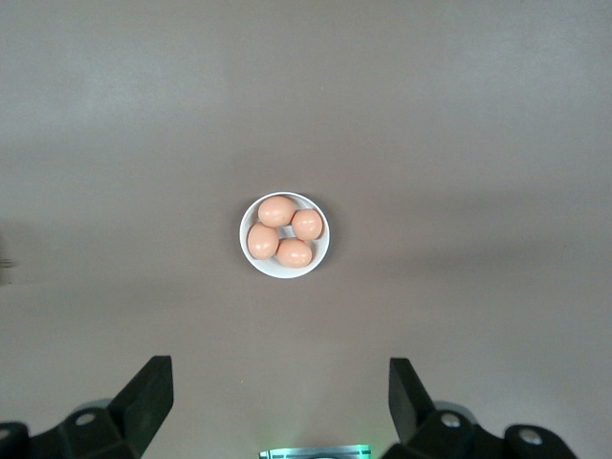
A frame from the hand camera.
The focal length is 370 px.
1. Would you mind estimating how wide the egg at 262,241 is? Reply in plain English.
The egg at 262,241 is roughly 4.0 centimetres across.
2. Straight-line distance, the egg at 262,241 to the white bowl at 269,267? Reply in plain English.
The segment joining the egg at 262,241 and the white bowl at 269,267 has a length of 4.2 centimetres.
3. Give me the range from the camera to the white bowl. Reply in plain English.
In this image, the depth of the white bowl is roughly 50.8 centimetres.
